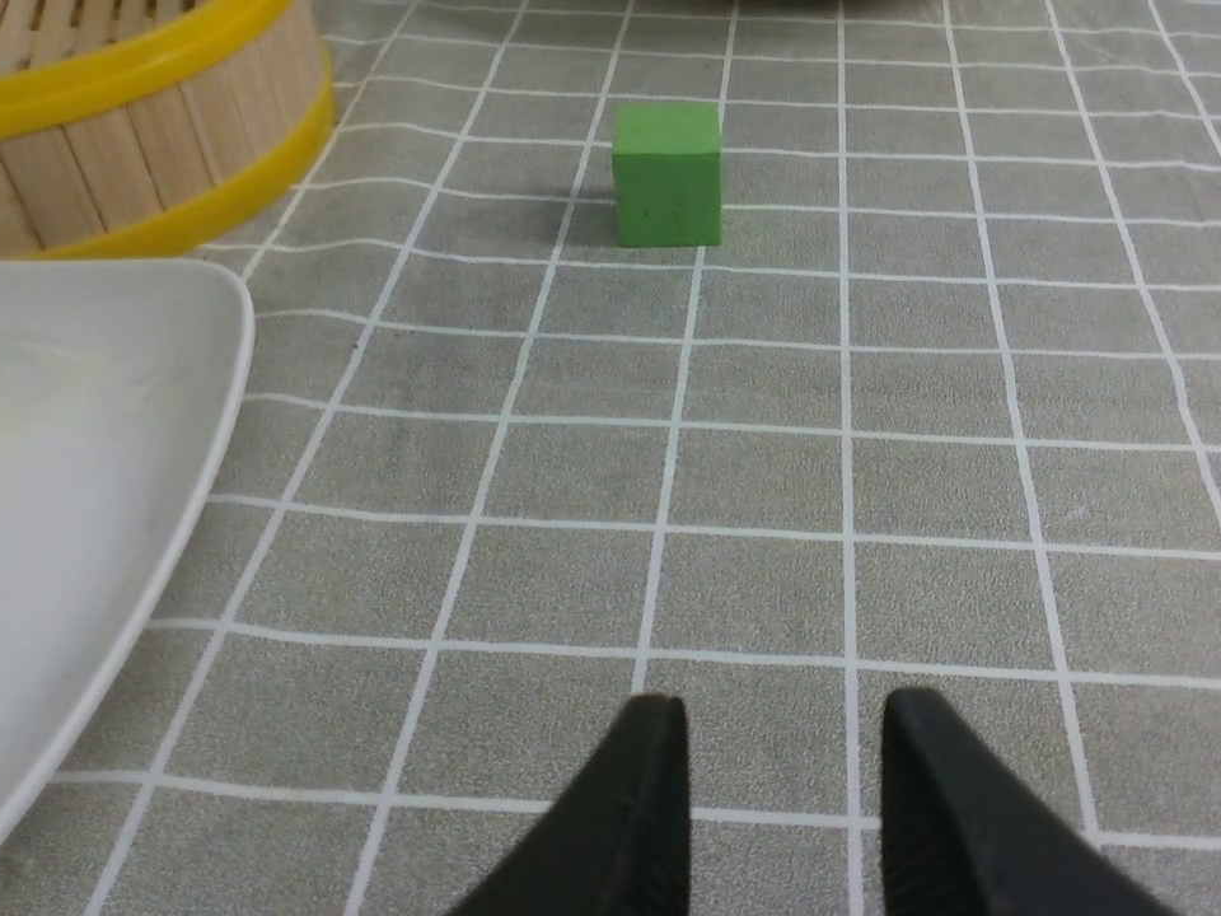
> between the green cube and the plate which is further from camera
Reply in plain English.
The green cube, it's more distant.
